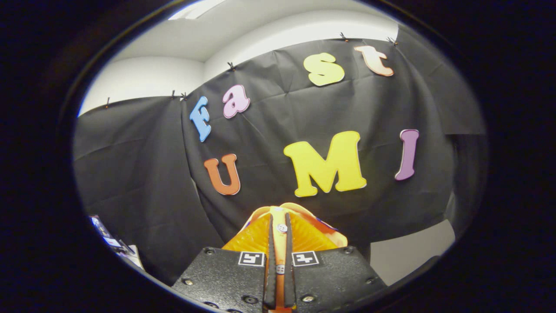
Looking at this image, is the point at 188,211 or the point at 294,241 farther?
the point at 188,211

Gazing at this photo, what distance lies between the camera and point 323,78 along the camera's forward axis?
0.54 meters

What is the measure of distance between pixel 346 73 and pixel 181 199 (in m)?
1.32

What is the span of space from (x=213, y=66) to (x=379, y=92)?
139.7 centimetres

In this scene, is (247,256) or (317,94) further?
(317,94)

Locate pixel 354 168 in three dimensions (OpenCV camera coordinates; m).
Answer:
(0.330, 0.055, 0.575)

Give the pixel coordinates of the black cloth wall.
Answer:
[143,173]

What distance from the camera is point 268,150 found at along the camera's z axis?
2.271ft

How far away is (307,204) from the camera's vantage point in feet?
2.25

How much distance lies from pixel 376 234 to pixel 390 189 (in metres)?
0.38

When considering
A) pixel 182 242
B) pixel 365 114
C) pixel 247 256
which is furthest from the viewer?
pixel 182 242

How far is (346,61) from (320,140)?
0.51m

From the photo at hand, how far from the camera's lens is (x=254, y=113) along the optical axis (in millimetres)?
694

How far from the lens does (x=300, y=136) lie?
0.63m

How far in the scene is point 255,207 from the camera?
0.79 metres

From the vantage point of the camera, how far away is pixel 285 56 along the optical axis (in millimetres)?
580

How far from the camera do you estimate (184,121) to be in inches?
34.97

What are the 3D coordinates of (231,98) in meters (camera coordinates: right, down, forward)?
(-0.301, -0.409, 0.730)
